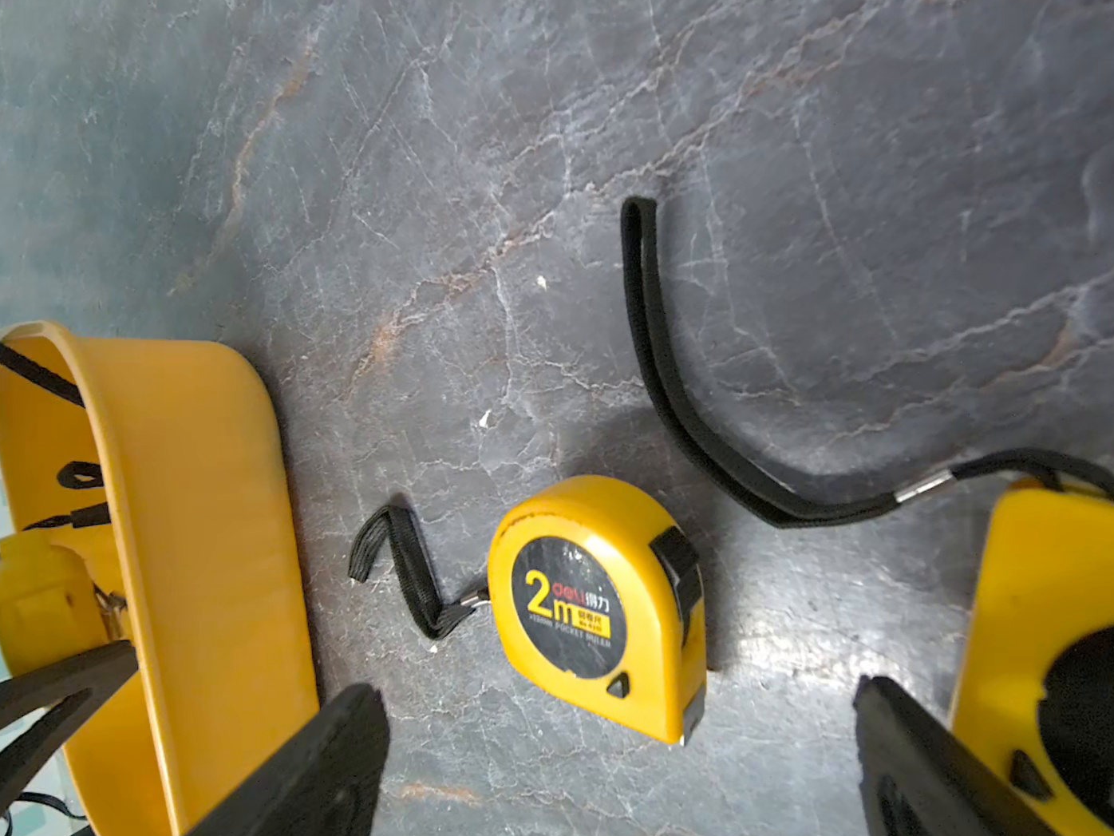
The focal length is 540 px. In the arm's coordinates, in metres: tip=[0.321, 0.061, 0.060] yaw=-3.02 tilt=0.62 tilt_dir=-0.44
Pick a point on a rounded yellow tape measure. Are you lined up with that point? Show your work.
Rounded yellow tape measure: at (596, 587)
Spot straight below the gripper: (698, 631)
Error right in the picture ≈ -0.022 m
Error up in the picture ≈ 0.009 m
Picture right, in the arm's axes = (cos(yaw), sin(yaw)) = (cos(-3.02), sin(-3.02)) = (-0.993, -0.121)
Picture up, in the arm's axes = (-sin(yaw), cos(yaw)) = (0.121, -0.993)
Move = error right × picture right + error up × picture up = -0.022 × (-0.993, -0.121) + 0.009 × (0.121, -0.993) = (0.023, -0.006) m
New position = tip + move = (0.321, 0.061) + (0.023, -0.006) = (0.344, 0.055) m
Distance to move = √(0.023² + (-0.006)²) = 0.024 m
Lined up (within 0.02 m)? 0.024 ≥ 0.02, so no
